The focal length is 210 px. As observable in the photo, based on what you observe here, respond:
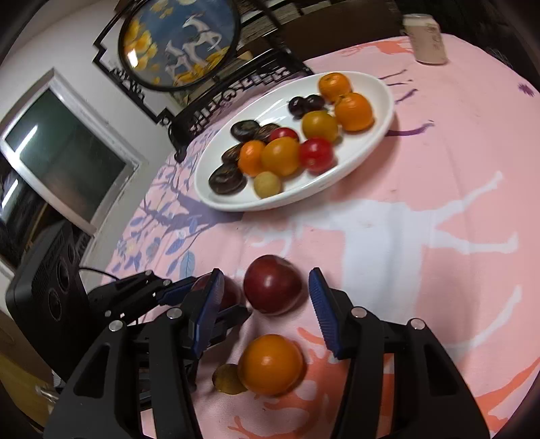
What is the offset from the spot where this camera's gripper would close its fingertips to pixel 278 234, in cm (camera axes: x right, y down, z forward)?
(0.8, -2.5, 4.6)

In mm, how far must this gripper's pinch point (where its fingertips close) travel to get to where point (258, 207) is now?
55

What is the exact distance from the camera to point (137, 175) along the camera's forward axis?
1.173m

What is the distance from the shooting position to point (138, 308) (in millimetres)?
135

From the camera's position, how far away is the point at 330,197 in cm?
16.5

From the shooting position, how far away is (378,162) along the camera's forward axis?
0.156 meters

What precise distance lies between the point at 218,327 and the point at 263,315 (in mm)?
34

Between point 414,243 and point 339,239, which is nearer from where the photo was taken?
point 414,243

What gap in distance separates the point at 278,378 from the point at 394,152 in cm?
18.9

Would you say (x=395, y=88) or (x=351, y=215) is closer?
(x=351, y=215)

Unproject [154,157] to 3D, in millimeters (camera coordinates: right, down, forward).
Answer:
(-778, -431, 1235)

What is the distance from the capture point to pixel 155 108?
1.173 m

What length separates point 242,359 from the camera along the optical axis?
0.099 m

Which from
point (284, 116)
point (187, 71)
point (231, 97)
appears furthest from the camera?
point (231, 97)

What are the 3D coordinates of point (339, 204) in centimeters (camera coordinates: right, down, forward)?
(5.7, -1.2, 15.7)

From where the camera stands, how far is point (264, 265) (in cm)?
12.3

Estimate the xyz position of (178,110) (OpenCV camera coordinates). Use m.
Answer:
(-0.681, -0.837, 1.320)

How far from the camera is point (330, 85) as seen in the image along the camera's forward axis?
0.210 m

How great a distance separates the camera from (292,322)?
0.126 meters

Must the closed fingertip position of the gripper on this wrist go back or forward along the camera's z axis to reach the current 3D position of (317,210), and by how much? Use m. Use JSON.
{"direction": "forward", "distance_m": 0.036}

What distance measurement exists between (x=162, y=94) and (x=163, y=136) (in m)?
0.350

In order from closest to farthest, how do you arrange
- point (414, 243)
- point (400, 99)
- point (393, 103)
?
point (414, 243)
point (393, 103)
point (400, 99)

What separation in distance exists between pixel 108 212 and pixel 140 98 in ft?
3.268

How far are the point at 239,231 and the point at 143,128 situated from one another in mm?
1396

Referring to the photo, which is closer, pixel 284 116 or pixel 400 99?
pixel 400 99

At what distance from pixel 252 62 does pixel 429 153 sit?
1.417 ft

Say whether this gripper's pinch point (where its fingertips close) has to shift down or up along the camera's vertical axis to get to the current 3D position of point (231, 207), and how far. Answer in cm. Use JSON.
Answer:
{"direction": "up", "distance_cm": 4.7}
